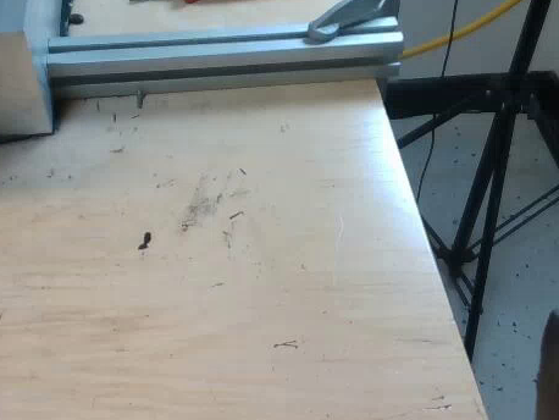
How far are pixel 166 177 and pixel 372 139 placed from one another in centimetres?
14.0

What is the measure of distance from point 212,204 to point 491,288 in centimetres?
105.3

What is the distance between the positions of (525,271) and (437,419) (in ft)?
3.753

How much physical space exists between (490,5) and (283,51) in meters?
1.074

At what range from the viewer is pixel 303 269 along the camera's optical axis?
1.391ft

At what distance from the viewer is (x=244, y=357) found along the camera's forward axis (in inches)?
15.08

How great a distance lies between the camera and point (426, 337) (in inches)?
15.46

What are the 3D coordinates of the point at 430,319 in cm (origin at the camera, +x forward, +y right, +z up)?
(40.1, 8.0, -5.9)

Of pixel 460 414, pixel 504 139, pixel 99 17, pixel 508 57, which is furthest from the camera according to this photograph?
pixel 508 57

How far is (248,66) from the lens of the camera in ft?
1.734

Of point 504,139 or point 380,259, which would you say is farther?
point 504,139

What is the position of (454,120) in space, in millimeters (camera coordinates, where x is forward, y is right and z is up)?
(1715, 397, 204)

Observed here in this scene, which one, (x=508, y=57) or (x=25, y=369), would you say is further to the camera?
(x=508, y=57)

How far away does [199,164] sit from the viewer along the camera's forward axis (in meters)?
0.484

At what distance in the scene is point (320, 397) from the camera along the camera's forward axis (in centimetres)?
36.8

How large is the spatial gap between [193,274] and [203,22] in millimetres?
248

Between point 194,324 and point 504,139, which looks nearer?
point 194,324

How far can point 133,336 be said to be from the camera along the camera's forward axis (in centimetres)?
39.1

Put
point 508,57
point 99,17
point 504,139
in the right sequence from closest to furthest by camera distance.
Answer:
point 99,17
point 504,139
point 508,57

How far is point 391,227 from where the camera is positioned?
44.7cm

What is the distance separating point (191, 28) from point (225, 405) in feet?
1.064

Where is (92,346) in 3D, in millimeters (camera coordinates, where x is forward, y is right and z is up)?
(387, -98, -71)

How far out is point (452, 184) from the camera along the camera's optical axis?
1577 millimetres
